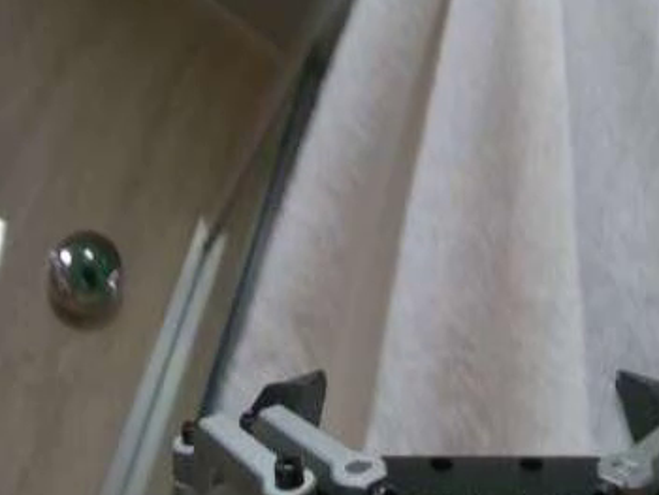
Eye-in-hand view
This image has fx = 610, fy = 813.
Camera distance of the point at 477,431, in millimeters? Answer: 221 millimeters
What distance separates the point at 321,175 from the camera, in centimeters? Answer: 30.4 centimeters
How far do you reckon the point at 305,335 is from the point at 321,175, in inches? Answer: 2.7 inches
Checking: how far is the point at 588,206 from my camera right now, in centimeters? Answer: 24.7 centimeters
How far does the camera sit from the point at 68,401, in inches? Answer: 33.8 inches
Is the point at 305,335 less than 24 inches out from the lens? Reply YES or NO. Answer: YES
